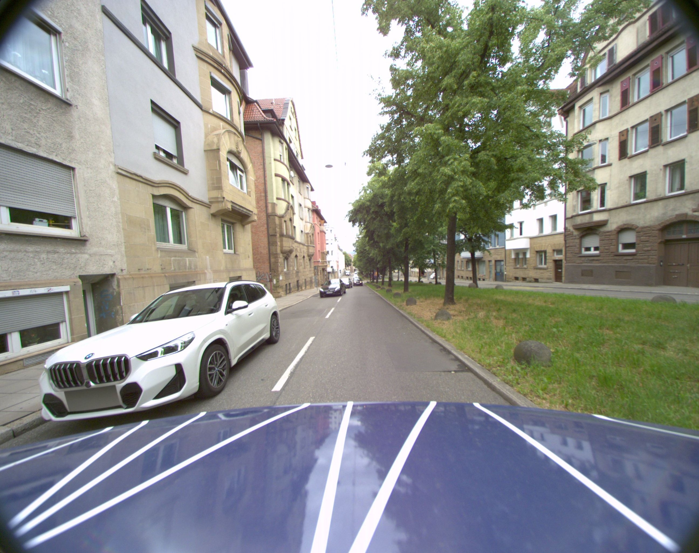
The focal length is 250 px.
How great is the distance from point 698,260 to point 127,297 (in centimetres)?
2635

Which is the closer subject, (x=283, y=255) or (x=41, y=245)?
(x=41, y=245)

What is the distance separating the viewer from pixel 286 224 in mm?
21916

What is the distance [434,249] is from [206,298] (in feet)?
72.0

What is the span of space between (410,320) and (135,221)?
30.2ft

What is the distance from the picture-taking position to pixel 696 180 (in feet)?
43.0

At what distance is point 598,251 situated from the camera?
19200mm

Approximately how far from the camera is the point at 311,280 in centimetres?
3516

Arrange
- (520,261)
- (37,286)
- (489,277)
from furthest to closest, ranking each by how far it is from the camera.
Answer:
(489,277), (520,261), (37,286)

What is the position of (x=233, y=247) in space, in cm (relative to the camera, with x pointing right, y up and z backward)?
(-663, 178, -1388)

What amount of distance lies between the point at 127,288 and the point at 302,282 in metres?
21.9

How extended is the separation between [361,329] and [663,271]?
20313 mm

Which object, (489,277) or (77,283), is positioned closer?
(77,283)

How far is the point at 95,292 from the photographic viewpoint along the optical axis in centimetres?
668

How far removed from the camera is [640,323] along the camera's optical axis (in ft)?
18.1

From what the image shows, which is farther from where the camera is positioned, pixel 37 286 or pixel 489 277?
pixel 489 277

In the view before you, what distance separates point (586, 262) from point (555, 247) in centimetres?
332

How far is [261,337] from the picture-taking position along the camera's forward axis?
531 cm

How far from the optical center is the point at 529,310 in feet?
25.6

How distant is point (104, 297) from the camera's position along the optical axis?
6697 mm

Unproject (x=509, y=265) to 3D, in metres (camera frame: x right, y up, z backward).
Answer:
(19.06, 1.69, -29.58)

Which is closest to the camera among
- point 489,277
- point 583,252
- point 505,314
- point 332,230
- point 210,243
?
point 505,314

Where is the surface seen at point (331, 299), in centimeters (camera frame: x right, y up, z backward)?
(-149, -153, -1846)
